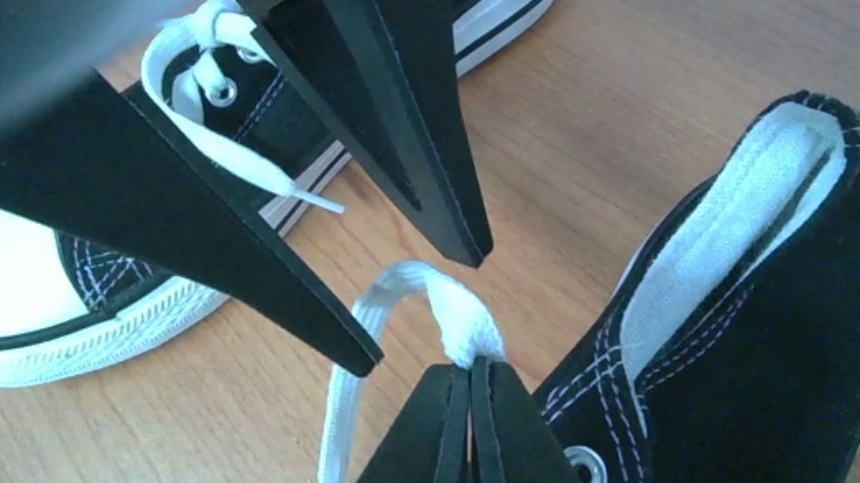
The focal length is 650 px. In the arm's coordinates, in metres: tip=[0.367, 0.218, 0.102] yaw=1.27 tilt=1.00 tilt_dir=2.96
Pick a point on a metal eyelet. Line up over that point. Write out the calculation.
Metal eyelet: at (597, 473)
Where the gripper would land: (468, 397)
Gap right in the picture ≈ 0.018 m
Gap up in the picture ≈ -0.007 m
Picture right, in the arm's axes = (cos(yaw), sin(yaw)) = (cos(1.27), sin(1.27)) = (0.296, 0.955)
Picture up, in the arm's axes = (-sin(yaw), cos(yaw)) = (-0.955, 0.296)
Move = gap right × picture right + gap up × picture up = 0.018 × (0.296, 0.955) + (-0.007) × (-0.955, 0.296) = (0.012, 0.015) m
New position = tip + move = (0.367, 0.218) + (0.012, 0.015) = (0.379, 0.233) m
Length of the move = √(0.012² + 0.015²) = 0.019 m
Lined up before moving (within 0.02 m)? 0.019 < 0.02, so yes
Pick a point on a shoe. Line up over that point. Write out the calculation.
Shoe: at (38, 306)
Where the gripper would land: (468, 397)
Gap right in the picture ≈ -0.138 m
Gap up in the picture ≈ 0.040 m
Picture right, in the arm's axes = (cos(yaw), sin(yaw)) = (cos(1.27), sin(1.27)) = (0.296, 0.955)
Picture up, in the arm's axes = (-sin(yaw), cos(yaw)) = (-0.955, 0.296)
Move = gap right × picture right + gap up × picture up = -0.138 × (0.296, 0.955) + 0.040 × (-0.955, 0.296) = (-0.079, -0.120) m
New position = tip + move = (0.367, 0.218) + (-0.079, -0.120) = (0.288, 0.098) m
Length of the move = √((-0.079)² + (-0.120)²) = 0.144 m
Lined up before moving (within 0.02 m)? 0.144 ≥ 0.02, so no
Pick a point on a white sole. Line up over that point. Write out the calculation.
White sole: at (181, 301)
Where the gripper would land: (468, 397)
Gap right in the picture ≈ -0.104 m
Gap up in the picture ≈ 0.046 m
Picture right, in the arm's axes = (cos(yaw), sin(yaw)) = (cos(1.27), sin(1.27)) = (0.296, 0.955)
Picture up, in the arm's axes = (-sin(yaw), cos(yaw)) = (-0.955, 0.296)
Move = gap right × picture right + gap up × picture up = -0.104 × (0.296, 0.955) + 0.046 × (-0.955, 0.296) = (-0.075, -0.086) m
New position = tip + move = (0.367, 0.218) + (-0.075, -0.086) = (0.292, 0.132) m
Length of the move = √((-0.075)² + (-0.086)²) = 0.114 m
Lined up before moving (within 0.02 m)? 0.114 ≥ 0.02, so no
